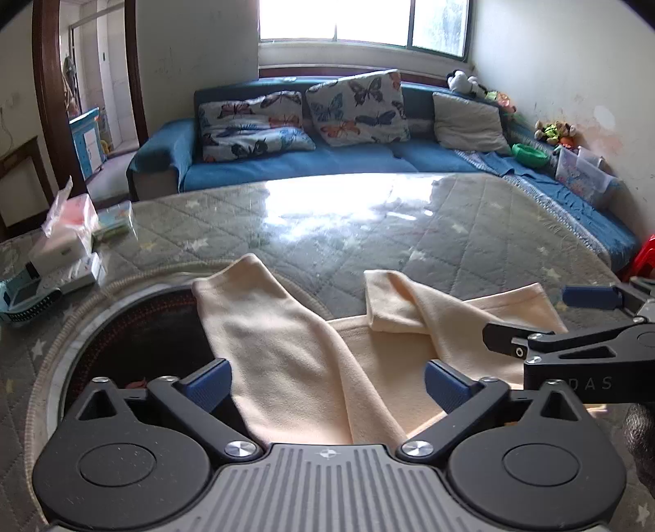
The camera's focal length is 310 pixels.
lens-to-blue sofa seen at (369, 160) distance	1.42 m
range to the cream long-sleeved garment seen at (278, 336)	0.23 m
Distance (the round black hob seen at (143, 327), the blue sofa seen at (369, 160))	1.40 m
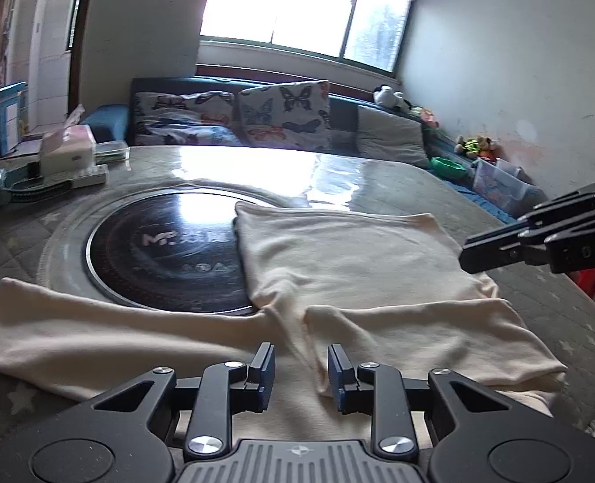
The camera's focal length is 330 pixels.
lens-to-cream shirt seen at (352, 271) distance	0.31 m
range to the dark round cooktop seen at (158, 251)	0.29 m
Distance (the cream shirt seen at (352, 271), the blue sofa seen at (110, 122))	1.38 m
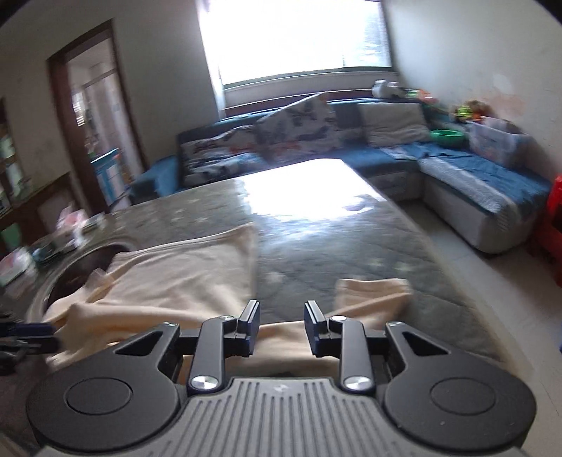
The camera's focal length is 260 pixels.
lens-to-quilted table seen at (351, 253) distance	0.33 m
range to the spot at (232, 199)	0.56 m
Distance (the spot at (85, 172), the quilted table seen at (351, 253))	2.84 m
